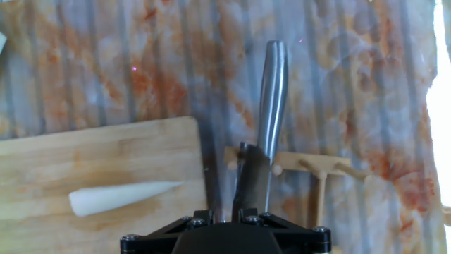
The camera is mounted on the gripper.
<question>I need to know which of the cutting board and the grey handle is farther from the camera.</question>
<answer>cutting board</answer>
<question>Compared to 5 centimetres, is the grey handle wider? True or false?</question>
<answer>false</answer>
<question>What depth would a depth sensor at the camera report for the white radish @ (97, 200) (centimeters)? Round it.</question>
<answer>38</answer>
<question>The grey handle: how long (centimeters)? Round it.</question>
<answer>12</answer>
